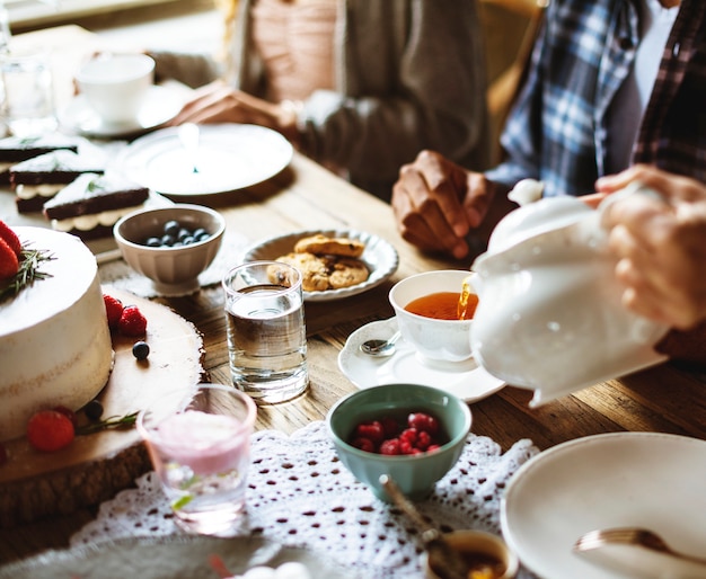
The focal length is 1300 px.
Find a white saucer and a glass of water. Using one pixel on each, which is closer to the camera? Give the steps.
White saucer: pixel (412, 366), depth ≈ 114.9 cm
Glass of water: pixel (202, 455), depth ≈ 95.5 cm
Comparison: 95.5 < 114.9
Answer: glass of water
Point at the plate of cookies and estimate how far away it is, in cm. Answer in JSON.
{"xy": [331, 260], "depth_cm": 132.9}
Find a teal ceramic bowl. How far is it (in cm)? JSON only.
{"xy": [399, 465], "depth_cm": 95.6}
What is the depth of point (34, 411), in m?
1.054
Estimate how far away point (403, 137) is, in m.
2.064
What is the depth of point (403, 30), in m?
2.055
